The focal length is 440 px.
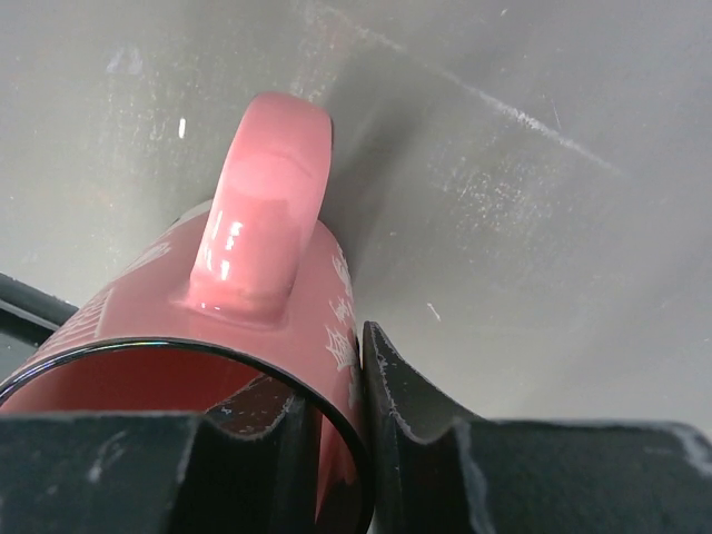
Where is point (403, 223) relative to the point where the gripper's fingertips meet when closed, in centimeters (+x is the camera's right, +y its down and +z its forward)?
(2.4, -4.0, 3.8)

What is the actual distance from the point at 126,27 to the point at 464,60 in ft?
0.42

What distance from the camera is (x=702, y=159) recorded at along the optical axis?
16.0 centimetres

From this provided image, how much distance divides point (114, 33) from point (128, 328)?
14.1cm

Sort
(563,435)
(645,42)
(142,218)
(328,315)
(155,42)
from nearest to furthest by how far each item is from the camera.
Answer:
(563,435), (328,315), (645,42), (155,42), (142,218)

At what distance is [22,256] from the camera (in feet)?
0.73

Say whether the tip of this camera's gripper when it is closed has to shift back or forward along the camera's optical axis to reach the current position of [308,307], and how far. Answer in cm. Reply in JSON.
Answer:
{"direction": "back", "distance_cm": 3.4}

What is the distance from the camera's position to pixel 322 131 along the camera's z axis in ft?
0.33

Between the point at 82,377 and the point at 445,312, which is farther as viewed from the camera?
the point at 445,312

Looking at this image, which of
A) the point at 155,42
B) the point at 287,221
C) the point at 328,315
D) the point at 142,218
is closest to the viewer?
the point at 287,221

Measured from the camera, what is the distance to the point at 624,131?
159mm

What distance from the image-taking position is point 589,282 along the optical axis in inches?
7.37

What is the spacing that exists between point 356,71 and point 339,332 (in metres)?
0.10

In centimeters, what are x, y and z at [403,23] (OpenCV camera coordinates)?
(1.7, -8.7, 15.3)

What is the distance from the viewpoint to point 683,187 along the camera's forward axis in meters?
0.17

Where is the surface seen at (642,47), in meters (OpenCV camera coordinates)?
(0.098, -0.076, 0.147)

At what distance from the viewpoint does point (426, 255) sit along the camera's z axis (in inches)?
7.55

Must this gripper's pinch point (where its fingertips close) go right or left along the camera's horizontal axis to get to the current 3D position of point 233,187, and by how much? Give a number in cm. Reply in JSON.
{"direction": "left", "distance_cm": 2.2}

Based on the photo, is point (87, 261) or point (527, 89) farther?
point (87, 261)

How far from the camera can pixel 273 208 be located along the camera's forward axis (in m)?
0.09

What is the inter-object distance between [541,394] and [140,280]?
0.19 metres

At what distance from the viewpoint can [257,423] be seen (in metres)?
0.07

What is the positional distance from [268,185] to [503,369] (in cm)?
16.6

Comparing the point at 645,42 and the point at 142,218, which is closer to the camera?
the point at 645,42

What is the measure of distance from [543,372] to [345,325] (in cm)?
13.1

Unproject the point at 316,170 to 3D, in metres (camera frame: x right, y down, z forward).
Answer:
(-0.009, -0.022, 0.098)

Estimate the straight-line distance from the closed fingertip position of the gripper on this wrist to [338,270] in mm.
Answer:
23
